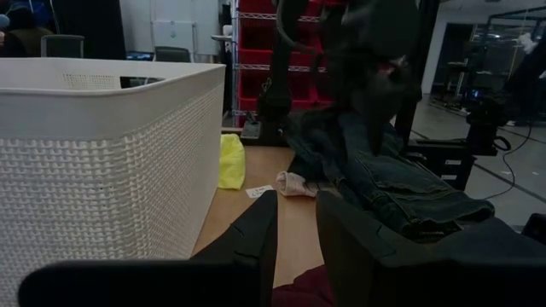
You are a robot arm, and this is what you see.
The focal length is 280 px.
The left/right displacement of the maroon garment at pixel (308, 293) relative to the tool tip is 2.3 centimetres right.
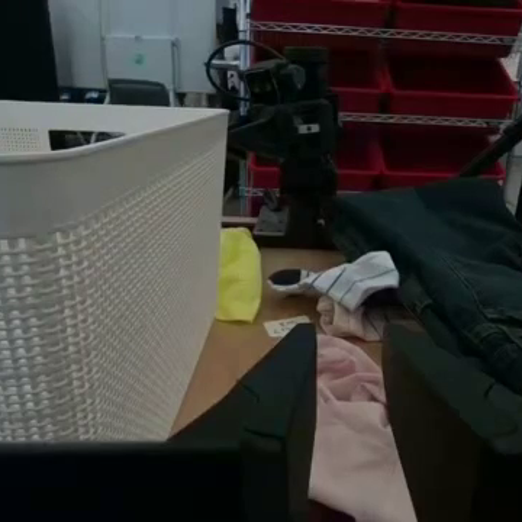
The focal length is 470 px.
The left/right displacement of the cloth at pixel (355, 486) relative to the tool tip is 1.7 centimetres right.
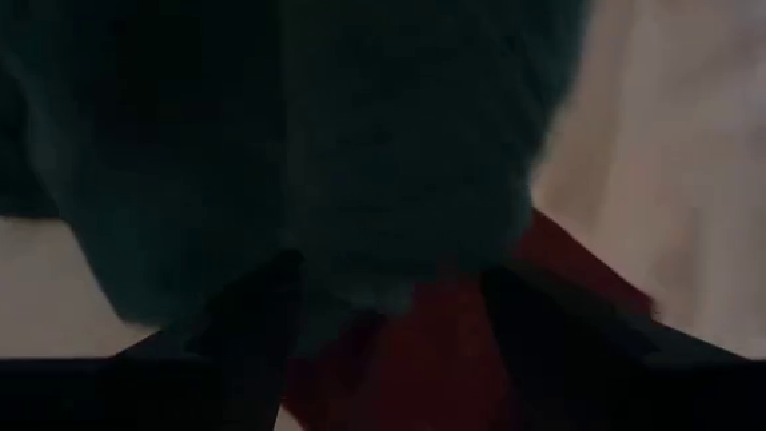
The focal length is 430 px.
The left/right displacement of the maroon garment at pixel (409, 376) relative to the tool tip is 1.9 centimetres right.
